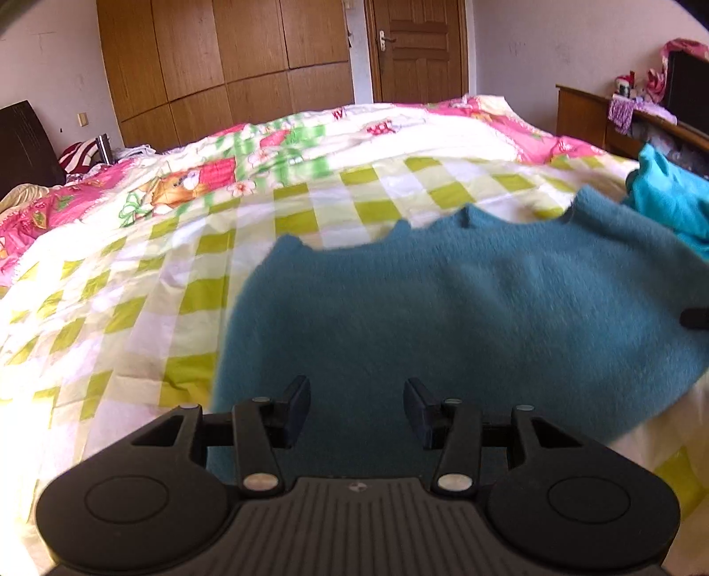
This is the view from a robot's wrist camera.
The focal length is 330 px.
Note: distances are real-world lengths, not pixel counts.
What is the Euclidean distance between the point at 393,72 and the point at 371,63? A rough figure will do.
0.2 m

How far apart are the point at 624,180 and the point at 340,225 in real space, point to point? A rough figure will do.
0.6 m

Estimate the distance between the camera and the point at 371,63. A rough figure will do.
2.1 m

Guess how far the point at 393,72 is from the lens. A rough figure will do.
2.2 m

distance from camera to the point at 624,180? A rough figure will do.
0.5 m

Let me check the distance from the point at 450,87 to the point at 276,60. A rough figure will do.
1.6 m

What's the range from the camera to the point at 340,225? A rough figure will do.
0.4 m

